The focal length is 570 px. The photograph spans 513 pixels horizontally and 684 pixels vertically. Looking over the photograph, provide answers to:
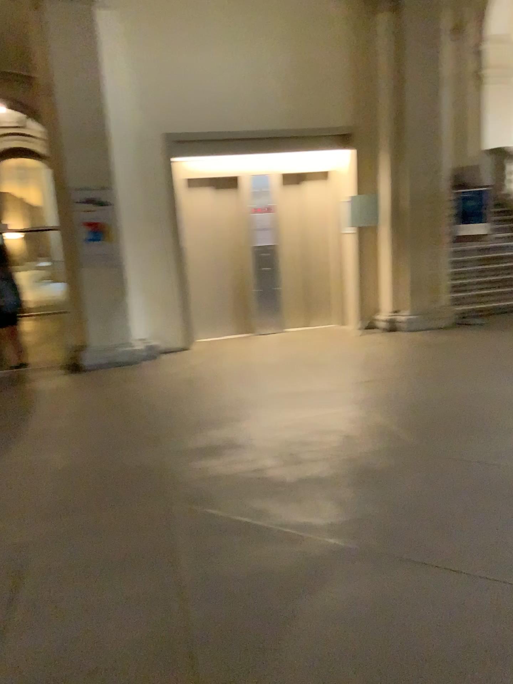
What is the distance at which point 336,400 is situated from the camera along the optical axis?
4891 millimetres

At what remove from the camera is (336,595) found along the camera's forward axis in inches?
93.3

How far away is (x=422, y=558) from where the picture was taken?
258cm

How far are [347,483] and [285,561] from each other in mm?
844

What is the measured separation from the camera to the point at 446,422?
4.19m

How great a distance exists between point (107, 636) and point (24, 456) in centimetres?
213

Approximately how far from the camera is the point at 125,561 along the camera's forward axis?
271cm

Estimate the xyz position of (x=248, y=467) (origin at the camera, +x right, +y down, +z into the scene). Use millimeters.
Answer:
(-44, 863, 3688)

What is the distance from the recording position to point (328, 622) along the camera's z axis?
2.22 metres

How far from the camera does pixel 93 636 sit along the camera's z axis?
223 cm

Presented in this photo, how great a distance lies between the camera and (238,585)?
2.48 meters

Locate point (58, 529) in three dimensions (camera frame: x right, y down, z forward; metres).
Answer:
(-1.05, 1.04, 3.05)

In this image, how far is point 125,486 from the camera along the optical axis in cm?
351

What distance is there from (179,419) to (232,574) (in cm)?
222

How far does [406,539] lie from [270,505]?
0.78 meters

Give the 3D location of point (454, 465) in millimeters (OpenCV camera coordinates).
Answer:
(1217, 798, 3480)
